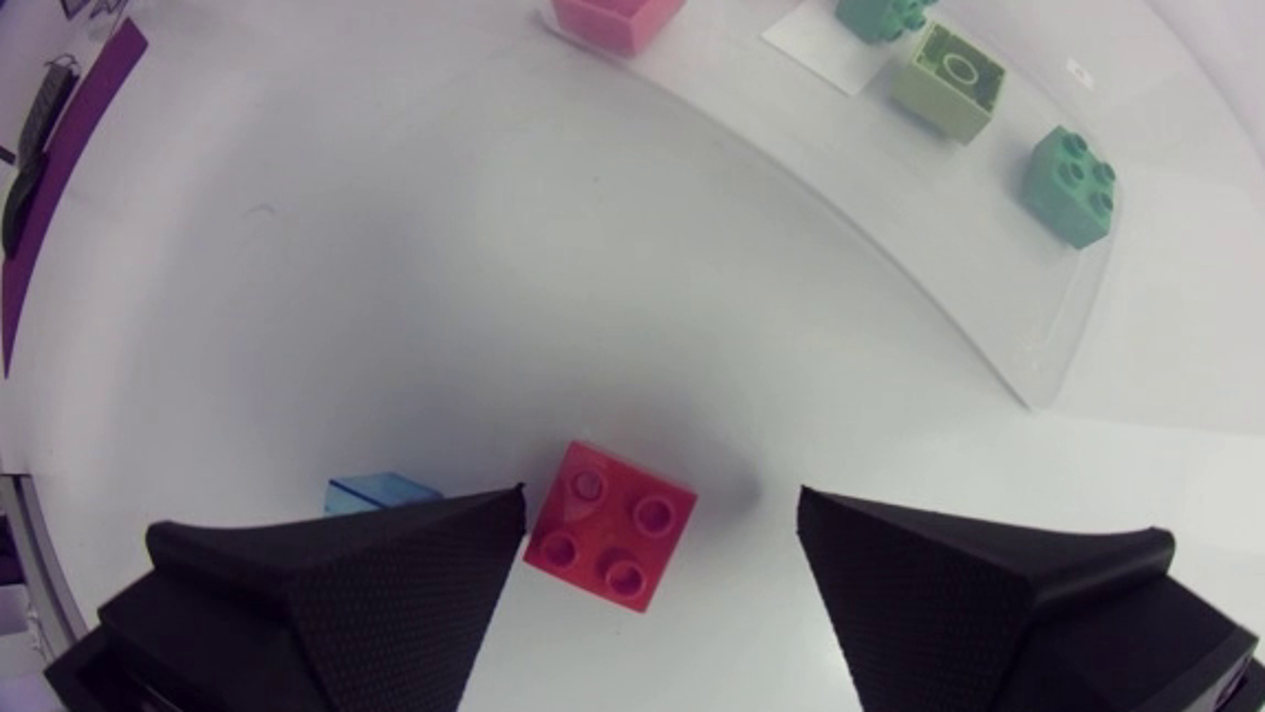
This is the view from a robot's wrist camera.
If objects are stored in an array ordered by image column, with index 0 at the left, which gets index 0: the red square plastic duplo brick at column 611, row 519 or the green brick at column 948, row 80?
the red square plastic duplo brick
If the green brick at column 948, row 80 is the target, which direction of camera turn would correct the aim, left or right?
right
